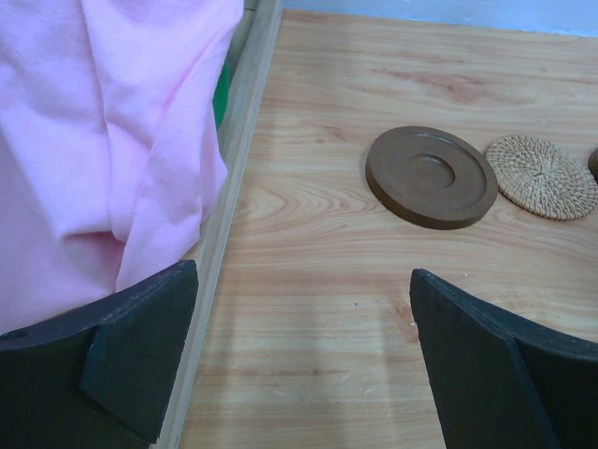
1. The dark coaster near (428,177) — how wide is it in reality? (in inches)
roughly 4.2 in
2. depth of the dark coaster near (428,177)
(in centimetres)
30.3 cm from the camera.
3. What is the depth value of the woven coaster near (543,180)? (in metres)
Depth: 0.316 m.
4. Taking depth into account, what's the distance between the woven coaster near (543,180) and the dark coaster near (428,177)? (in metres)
I'd say 0.107 m.
